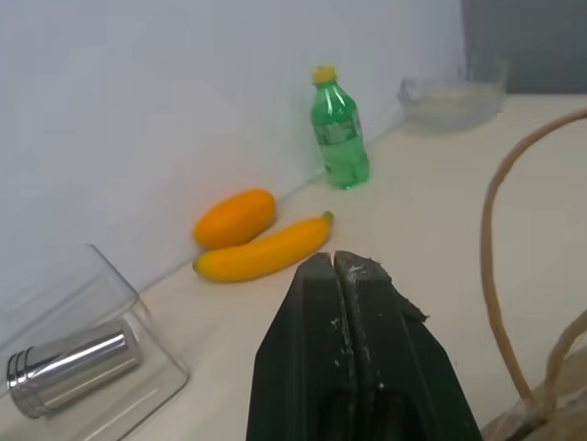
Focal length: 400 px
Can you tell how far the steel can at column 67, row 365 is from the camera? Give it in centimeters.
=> ~34.0 cm
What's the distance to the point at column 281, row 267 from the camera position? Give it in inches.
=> ~17.3 in
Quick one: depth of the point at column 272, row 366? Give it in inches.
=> ~2.5 in
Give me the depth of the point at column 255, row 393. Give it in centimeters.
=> ~6.2 cm
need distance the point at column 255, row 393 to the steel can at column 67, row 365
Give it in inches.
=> ~13.7 in
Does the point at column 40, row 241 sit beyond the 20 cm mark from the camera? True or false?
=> true
